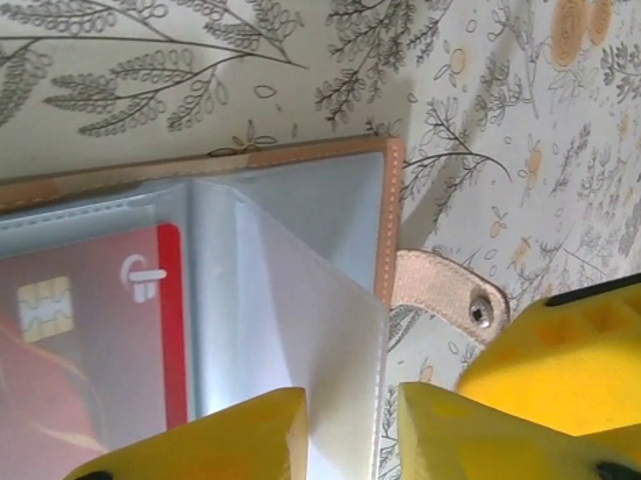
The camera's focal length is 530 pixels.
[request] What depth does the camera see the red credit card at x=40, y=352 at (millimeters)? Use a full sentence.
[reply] The red credit card at x=40, y=352 is at a depth of 97 mm.
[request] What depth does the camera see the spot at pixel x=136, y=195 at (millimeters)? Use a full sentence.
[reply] The spot at pixel x=136, y=195 is at a depth of 106 mm.
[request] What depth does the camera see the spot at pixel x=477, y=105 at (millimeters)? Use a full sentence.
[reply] The spot at pixel x=477, y=105 is at a depth of 201 mm.
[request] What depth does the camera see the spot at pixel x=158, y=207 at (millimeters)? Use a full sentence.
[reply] The spot at pixel x=158, y=207 is at a depth of 107 mm.
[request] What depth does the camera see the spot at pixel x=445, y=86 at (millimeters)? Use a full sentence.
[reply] The spot at pixel x=445, y=86 is at a depth of 182 mm.
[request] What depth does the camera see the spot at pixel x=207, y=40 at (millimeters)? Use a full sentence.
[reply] The spot at pixel x=207, y=40 is at a depth of 114 mm.
